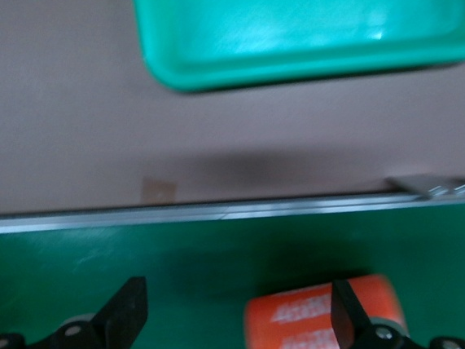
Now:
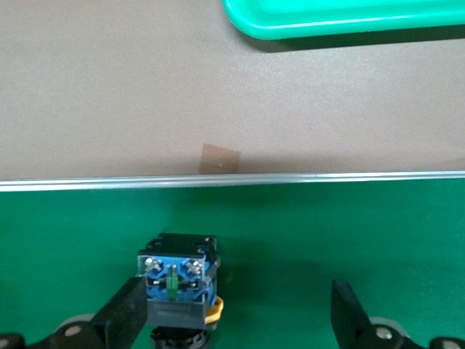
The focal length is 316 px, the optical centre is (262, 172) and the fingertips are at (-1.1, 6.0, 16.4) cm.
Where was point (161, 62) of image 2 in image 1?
[98, 107]
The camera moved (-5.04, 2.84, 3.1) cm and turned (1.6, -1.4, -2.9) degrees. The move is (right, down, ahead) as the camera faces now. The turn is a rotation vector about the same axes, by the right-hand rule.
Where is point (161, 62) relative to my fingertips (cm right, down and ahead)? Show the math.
Match in image 1: (98, 107)
Lens distortion: small
Without the rotation = (98, 107) rotated by (-1.6, 1.4, 2.9) degrees = (112, 109)
Disparity in x = 112 − 161 = -49 px
Pixels from centre = 112 − 262 = -150 px
Depth = (focal length × move right − pixels from centre × move ahead) / disparity = (316 × (-5.04) − (-150) × 3.1) / (-49) = (-1592.64 − (-465)) / (-49) = -1127.64 / (-49) = 23.0 cm
Right of the camera = (x − centre x) × depth / focal length = (161 − 262) × 23.0 / 316 = -7.4 cm
Down from the camera = (y − centre y) × depth / focal length = (62 − 172) × 23.0 / 316 = -8.0 cm
Offset = (right, down, depth) − fingertips = (-7.4, -8.0, 23.0) − (-1.1, 6.0, 16.4) = (-6.3, -14.0, 6.6) cm
Between the fingers? no
